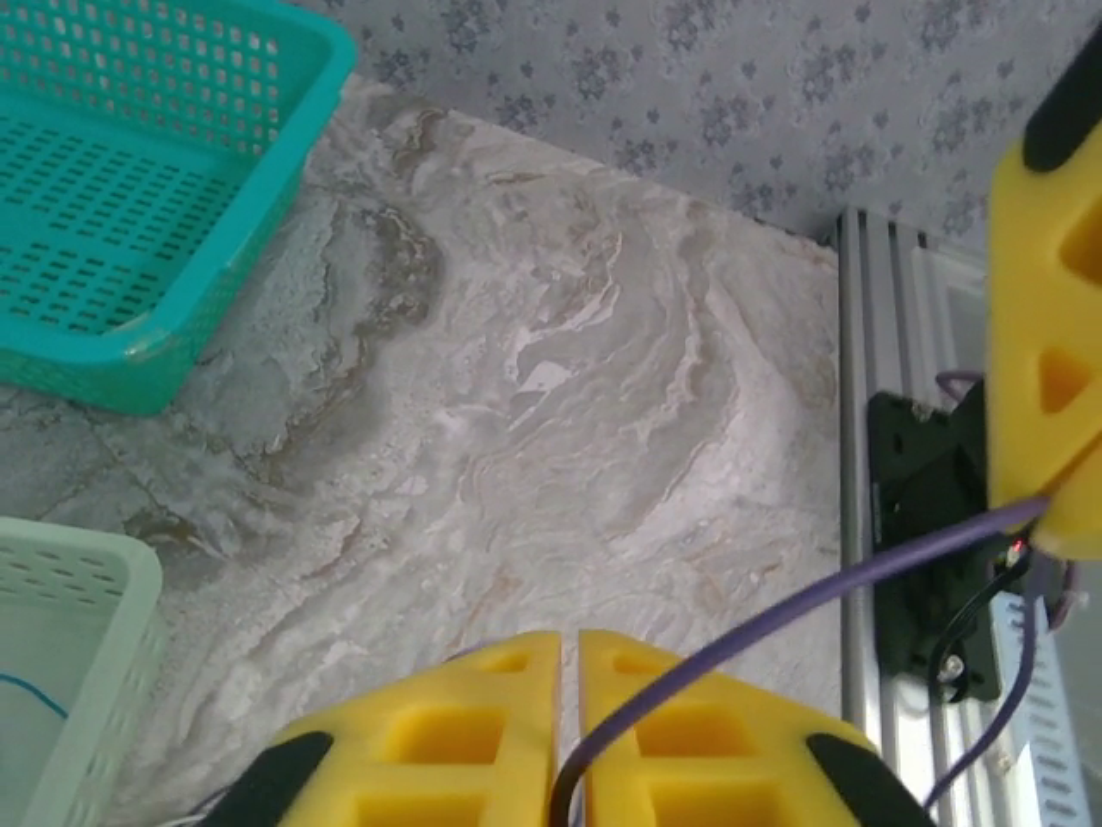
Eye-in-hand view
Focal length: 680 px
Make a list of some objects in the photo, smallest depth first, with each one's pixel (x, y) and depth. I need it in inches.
1. light green plastic basket: [80, 622]; 11.2 in
2. teal plastic basket: [152, 150]; 17.3 in

